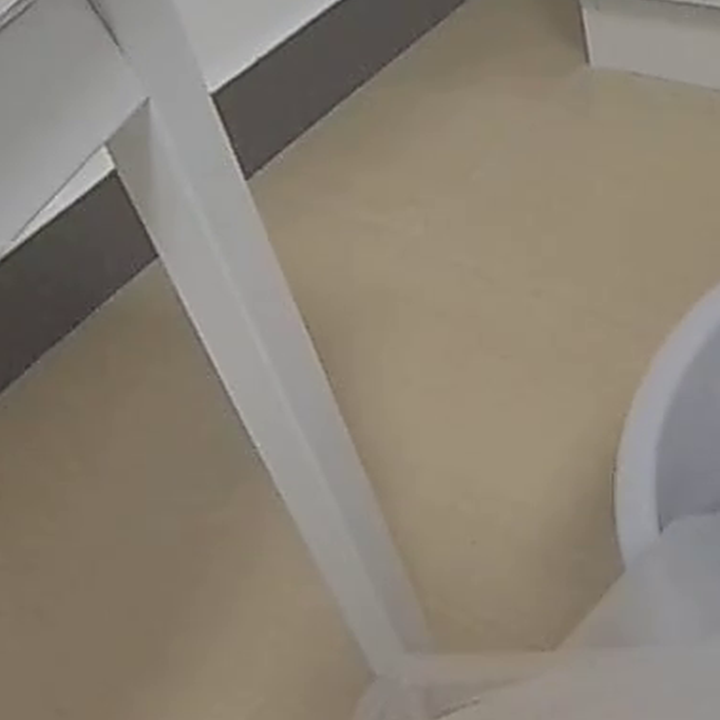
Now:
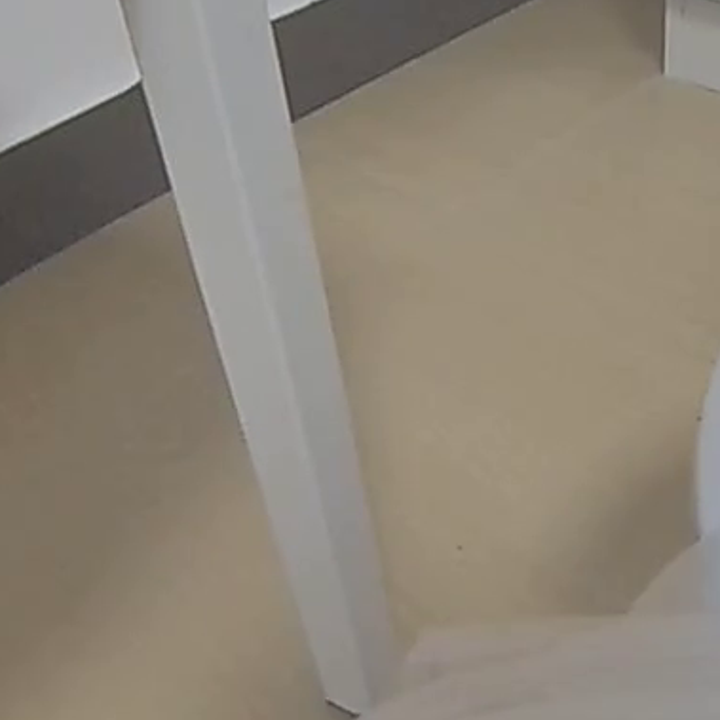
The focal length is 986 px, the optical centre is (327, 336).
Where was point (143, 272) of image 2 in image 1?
[151, 338]
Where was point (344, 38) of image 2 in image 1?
[292, 85]
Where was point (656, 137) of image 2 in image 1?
[590, 131]
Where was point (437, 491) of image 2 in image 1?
[446, 496]
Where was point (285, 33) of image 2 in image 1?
[233, 97]
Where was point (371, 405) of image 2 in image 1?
[376, 428]
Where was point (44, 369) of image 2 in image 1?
[83, 442]
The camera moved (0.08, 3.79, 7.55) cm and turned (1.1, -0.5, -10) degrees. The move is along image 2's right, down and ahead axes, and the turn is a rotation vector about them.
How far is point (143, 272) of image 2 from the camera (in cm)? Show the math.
Same point in image 1: (151, 338)
Lens distortion: small
Corrected for the turn = (151, 338) rotated by (-1.1, 0.5, 10) degrees = (161, 327)
Parallax in y = 327 - 272 = 55 px
Pixels from centre = 327 - 336 = -9 px
Depth = (focal length · move down - pixels from centre · move ahead) / parallax = (986 · 3.79 - (-9) · 7.55) / 55 = (3736.94 - (-67.95)) / 55 = 3804.89 / 55 = 69.2 cm
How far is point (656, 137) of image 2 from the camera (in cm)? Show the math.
Same point in image 1: (590, 131)
Lens distortion: too large to triangulate
Depth by eye ≈ 72.8 cm
